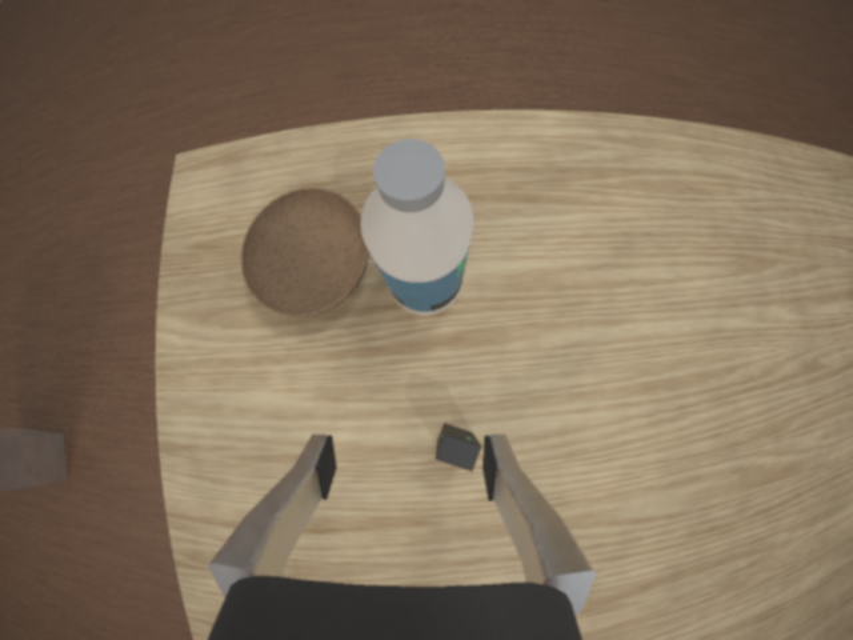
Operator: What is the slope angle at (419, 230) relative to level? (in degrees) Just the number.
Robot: 64
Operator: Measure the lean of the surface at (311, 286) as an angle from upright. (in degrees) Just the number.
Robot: 89
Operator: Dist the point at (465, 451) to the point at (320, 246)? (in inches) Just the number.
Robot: 8
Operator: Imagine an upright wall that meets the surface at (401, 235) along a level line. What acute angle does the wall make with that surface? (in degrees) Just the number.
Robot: 26
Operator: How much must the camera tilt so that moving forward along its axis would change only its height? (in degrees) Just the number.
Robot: 9
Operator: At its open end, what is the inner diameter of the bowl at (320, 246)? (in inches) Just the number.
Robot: 4
